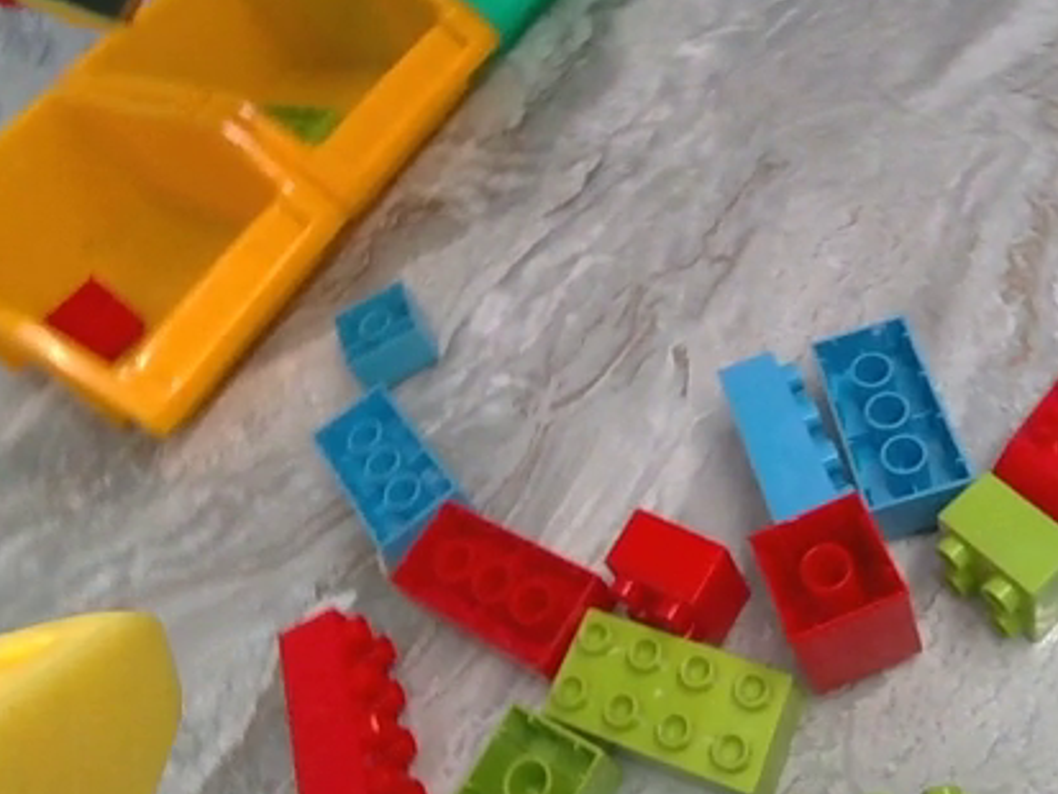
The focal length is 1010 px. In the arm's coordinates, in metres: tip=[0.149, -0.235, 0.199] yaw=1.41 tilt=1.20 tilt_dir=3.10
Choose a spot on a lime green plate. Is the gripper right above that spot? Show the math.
Lime green plate: at (669, 705)
Where the gripper would land: below the picture
Gap right in the picture ≈ -0.053 m
Gap up in the picture ≈ 0.061 m
Picture right, in the arm's axes = (cos(yaw), sin(yaw)) = (cos(1.41), sin(1.41)) = (0.160, 0.987)
Picture up, in the arm's axes = (-sin(yaw), cos(yaw)) = (-0.987, 0.160)
Move = gap right × picture right + gap up × picture up = -0.053 × (0.160, 0.987) + 0.061 × (-0.987, 0.160) = (-0.069, -0.043) m
Target = tip + move = (0.149, -0.235) + (-0.069, -0.043) = (0.080, -0.278) m
Length of the move = √((-0.069)² + (-0.043)²) = 0.081 m
Lined up (within 0.02 m)? 0.081 ≥ 0.02, so no
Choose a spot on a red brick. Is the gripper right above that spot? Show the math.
Red brick: at (93, 316)
Where the gripper would land: below the picture
Gap right in the picture ≈ -0.320 m
Gap up in the picture ≈ 0.259 m
Picture right, in the arm's axes = (cos(yaw), sin(yaw)) = (cos(1.41), sin(1.41)) = (0.160, 0.987)
Picture up, in the arm's axes = (-sin(yaw), cos(yaw)) = (-0.987, 0.160)
Move = gap right × picture right + gap up × picture up = -0.320 × (0.160, 0.987) + 0.259 × (-0.987, 0.160) = (-0.307, -0.274) m
Target = tip + move = (0.149, -0.235) + (-0.307, -0.274) = (-0.158, -0.509) m
Length of the move = √((-0.307)² + (-0.274)²) = 0.411 m
Lined up (within 0.02 m)? 0.411 ≥ 0.02, so no
